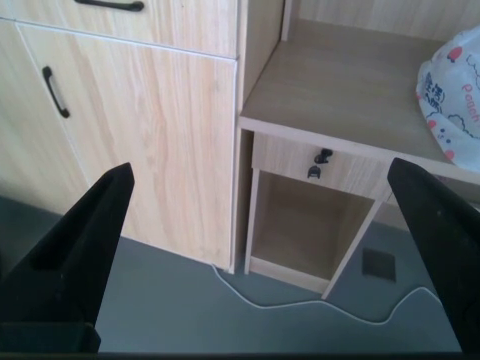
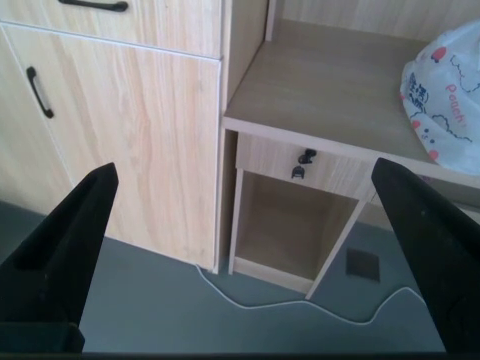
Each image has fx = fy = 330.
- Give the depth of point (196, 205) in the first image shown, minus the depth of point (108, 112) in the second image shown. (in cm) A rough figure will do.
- 16 cm
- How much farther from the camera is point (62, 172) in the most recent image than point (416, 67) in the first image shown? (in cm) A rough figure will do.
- 13 cm
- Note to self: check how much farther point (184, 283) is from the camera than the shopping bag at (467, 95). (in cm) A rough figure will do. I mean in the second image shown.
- about 50 cm
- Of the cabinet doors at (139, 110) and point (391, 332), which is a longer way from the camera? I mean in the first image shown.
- point (391, 332)
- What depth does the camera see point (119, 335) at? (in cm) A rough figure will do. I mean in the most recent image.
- about 91 cm
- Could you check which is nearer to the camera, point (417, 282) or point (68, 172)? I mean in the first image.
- point (68, 172)
